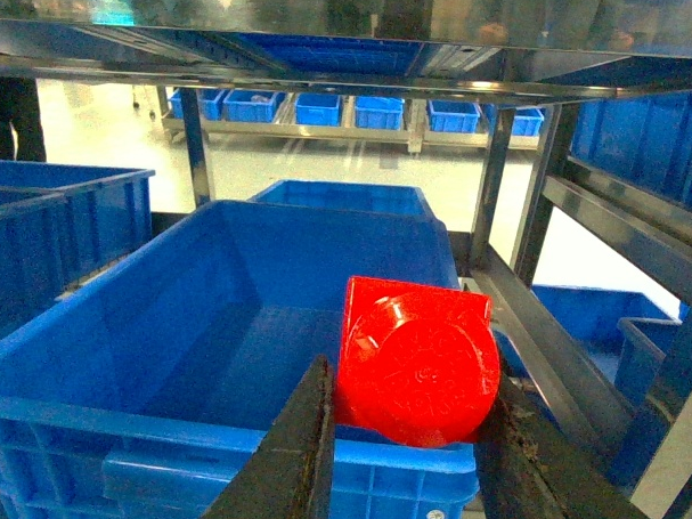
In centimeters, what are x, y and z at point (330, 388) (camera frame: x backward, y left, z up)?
(-8.3, 0.3, -2.3)

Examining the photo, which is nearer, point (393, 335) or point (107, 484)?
point (393, 335)

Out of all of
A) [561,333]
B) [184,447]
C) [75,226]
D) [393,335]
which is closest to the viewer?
[393,335]

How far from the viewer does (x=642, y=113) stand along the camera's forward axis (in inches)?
29.12

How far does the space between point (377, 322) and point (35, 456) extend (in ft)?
0.906

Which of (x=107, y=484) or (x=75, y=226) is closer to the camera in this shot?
(x=107, y=484)

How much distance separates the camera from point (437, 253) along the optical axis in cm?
51.8

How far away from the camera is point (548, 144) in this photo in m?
0.921

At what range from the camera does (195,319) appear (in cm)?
59.7

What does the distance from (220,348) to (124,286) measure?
0.201 metres

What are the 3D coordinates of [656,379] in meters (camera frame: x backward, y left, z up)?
(-0.334, -0.232, -0.090)

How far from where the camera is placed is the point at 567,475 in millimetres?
68

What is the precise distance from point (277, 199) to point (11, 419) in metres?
0.766

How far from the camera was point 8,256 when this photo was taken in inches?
25.66

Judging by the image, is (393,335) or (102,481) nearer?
(393,335)

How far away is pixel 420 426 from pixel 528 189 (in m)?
0.997

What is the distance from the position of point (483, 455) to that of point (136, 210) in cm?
106.9

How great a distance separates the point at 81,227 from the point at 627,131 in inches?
38.43

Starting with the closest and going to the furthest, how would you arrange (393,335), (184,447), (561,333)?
1. (393,335)
2. (184,447)
3. (561,333)

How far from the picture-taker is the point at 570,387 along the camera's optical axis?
58.3cm

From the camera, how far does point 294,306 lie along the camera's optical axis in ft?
2.297

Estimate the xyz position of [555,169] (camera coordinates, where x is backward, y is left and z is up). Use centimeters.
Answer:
(-92.9, -42.9, 18.4)

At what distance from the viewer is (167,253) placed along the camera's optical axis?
0.507m
